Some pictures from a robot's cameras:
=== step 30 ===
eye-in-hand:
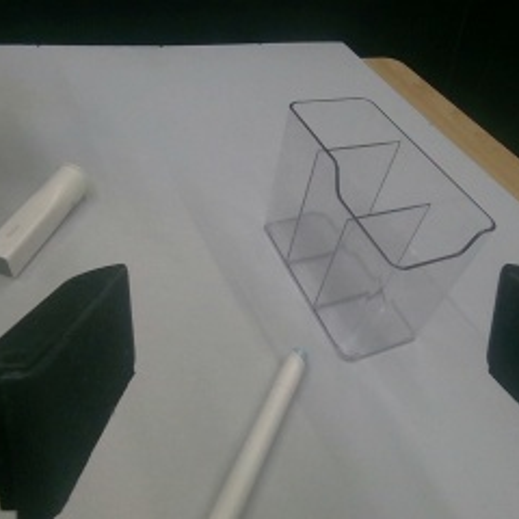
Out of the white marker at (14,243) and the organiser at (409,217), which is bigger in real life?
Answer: organiser
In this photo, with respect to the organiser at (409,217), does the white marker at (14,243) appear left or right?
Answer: left
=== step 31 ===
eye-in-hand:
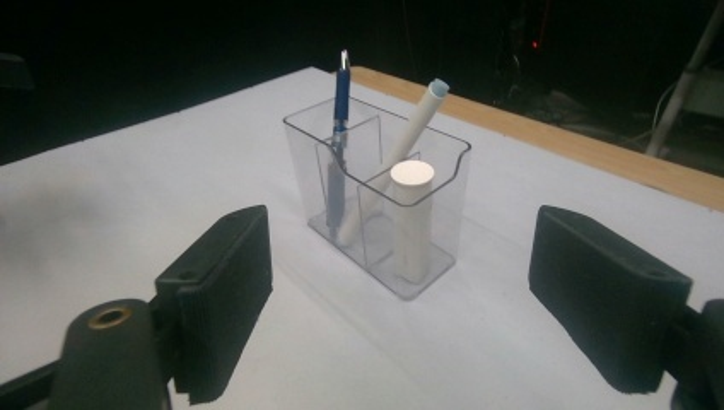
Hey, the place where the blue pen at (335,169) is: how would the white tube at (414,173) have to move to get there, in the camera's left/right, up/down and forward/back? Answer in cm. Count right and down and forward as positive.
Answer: -4.9, -0.4, 1.8
